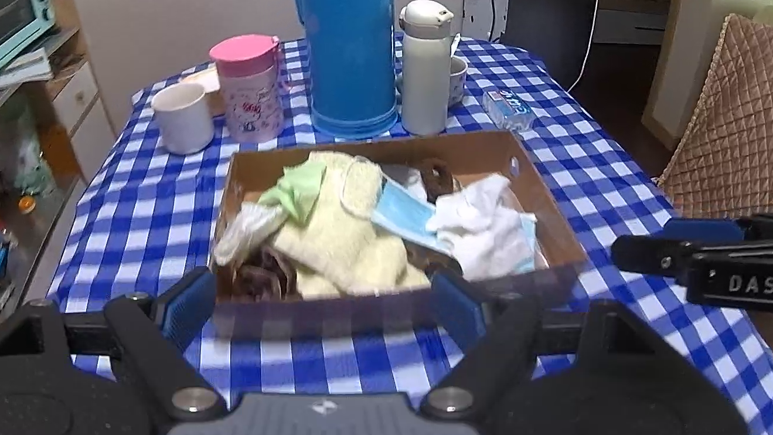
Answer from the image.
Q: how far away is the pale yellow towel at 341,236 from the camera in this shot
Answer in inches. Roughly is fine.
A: ~16 inches
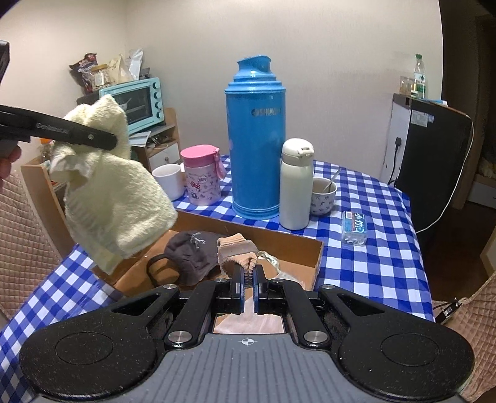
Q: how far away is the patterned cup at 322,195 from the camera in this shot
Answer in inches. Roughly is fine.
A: ~19 inches
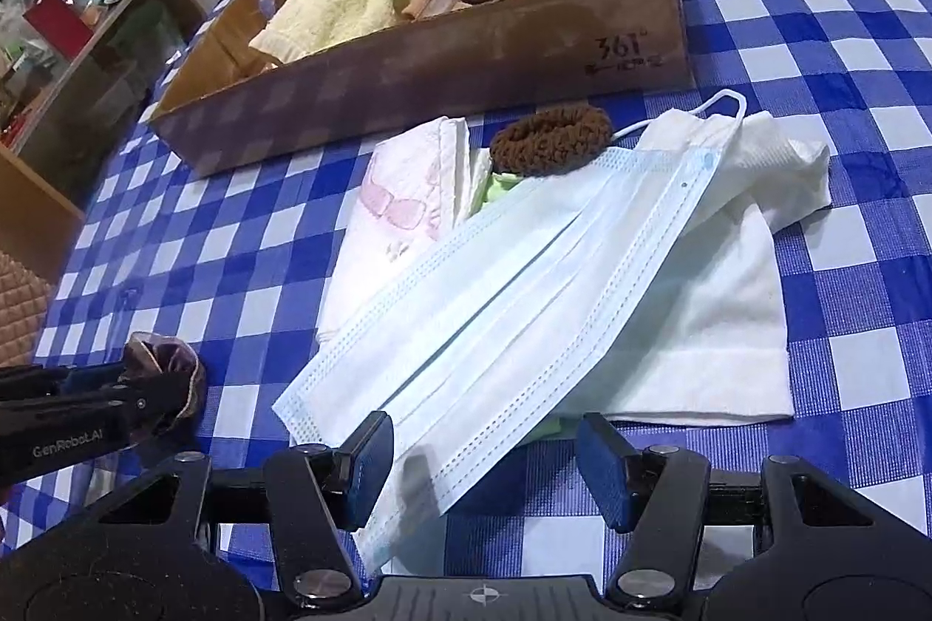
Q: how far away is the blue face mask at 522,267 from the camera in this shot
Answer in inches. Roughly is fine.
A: ~8 inches
